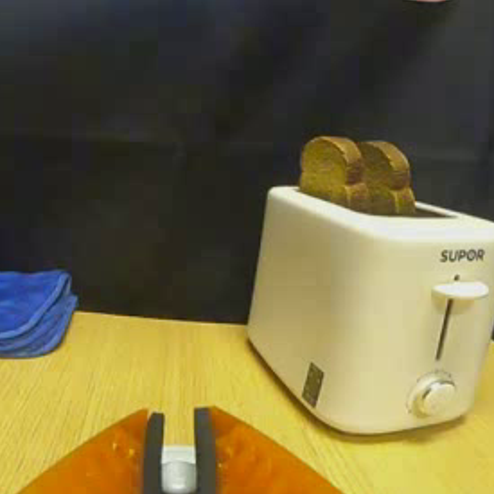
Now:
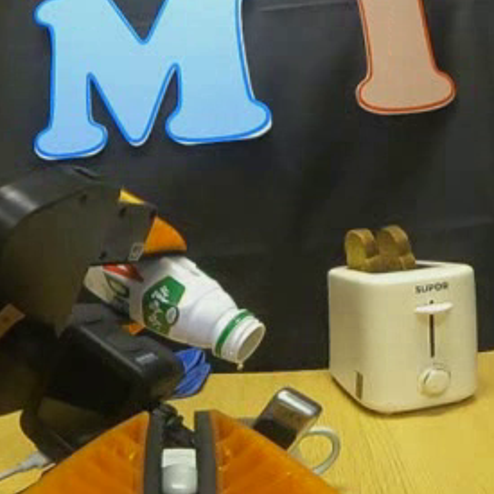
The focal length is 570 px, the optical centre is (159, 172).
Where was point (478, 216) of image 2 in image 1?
[459, 150]
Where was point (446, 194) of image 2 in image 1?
[424, 113]
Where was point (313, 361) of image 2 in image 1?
[222, 315]
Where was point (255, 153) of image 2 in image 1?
[185, 5]
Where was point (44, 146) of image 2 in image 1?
out of view
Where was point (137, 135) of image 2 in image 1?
out of view
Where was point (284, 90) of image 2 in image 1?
out of view
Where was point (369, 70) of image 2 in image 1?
out of view
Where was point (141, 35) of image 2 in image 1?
out of view
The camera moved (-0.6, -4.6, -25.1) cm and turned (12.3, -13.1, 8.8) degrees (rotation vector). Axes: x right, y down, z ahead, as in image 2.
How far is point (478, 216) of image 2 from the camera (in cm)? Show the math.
Same point in image 1: (459, 150)
Lens distortion: too large to triangulate
Depth by eye ≈ 71.5 cm
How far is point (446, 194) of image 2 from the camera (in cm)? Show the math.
Same point in image 1: (424, 113)
Lens distortion: too large to triangulate
Depth by eye ≈ 73.3 cm
